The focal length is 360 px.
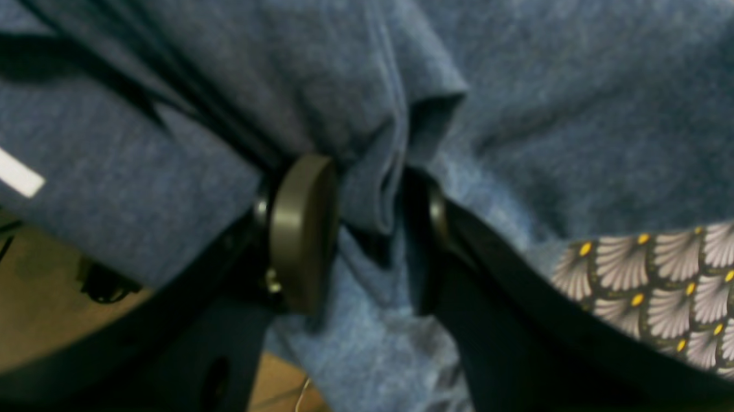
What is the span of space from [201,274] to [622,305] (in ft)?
0.563

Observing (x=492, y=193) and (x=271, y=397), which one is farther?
(x=271, y=397)

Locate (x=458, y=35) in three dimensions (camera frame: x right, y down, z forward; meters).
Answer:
(0.023, -0.043, 0.091)

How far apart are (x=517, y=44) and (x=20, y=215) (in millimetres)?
140

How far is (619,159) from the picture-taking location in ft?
0.326

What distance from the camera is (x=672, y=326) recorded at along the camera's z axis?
0.164m

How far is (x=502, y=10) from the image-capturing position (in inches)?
3.75

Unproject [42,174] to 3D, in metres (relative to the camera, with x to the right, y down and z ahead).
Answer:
(-0.086, -0.008, 0.092)

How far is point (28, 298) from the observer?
71.7cm

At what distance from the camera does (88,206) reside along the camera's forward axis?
0.095 metres

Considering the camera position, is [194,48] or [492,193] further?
[492,193]

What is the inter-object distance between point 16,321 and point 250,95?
991 millimetres

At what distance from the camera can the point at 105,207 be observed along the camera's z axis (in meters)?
0.096

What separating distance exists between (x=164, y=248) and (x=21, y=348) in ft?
3.240

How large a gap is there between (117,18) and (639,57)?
0.405 feet

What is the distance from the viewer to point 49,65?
0.084 metres

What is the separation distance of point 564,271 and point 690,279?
0.066 meters

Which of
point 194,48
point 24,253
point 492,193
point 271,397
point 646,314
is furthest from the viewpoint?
point 271,397

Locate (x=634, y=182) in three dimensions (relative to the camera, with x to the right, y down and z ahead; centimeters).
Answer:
(7.5, -0.6, 10.0)

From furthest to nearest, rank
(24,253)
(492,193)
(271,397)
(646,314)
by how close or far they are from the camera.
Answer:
1. (271,397)
2. (24,253)
3. (646,314)
4. (492,193)

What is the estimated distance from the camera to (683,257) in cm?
15.6

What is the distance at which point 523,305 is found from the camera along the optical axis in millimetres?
61
